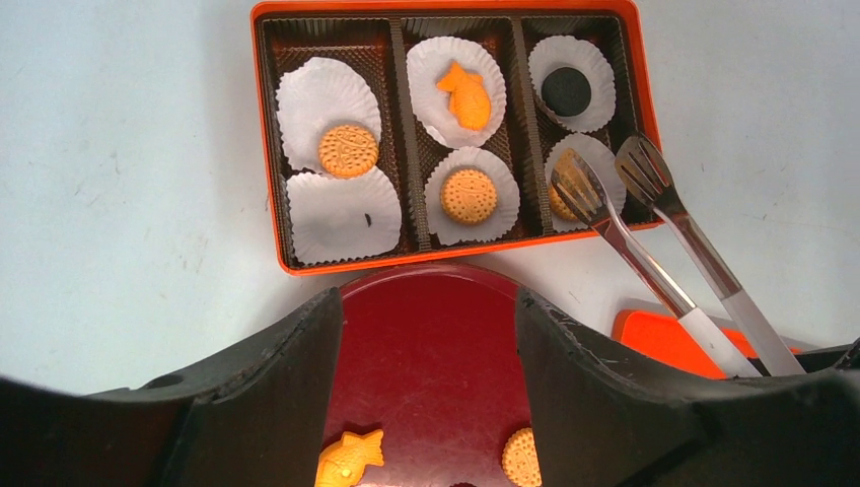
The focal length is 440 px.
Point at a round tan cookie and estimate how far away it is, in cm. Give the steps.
Location: (348, 144)
Endpoints: (318, 151), (378, 151)
Apparent size = 378 − 318 = 60 px
True size ≈ 4.8 cm
Depth = focal length × true size ÷ apparent size = 440 × 4.8 ÷ 60 = 35.2 cm
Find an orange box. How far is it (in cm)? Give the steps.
Location: (362, 32)
Endpoints: (262, 141), (651, 99)
Apparent size = √((651 − 262)² + (141 − 99)²) = 391 px
True size ≈ 32.2 cm
Depth = focal length × true size ÷ apparent size = 440 × 32.2 ÷ 391 = 36.2 cm
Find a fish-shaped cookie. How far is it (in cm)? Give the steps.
Location: (460, 83)
Endpoints: (451, 66), (484, 127)
Apparent size = √((484 − 451)² + (127 − 66)²) = 69 px
True size ≈ 6.2 cm
Depth = focal length × true size ÷ apparent size = 440 × 6.2 ÷ 69 = 39.5 cm
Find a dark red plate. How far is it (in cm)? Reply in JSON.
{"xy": [428, 375], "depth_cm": 36.7}
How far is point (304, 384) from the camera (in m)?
0.10
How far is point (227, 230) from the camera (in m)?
0.35
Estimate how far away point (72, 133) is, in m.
0.33
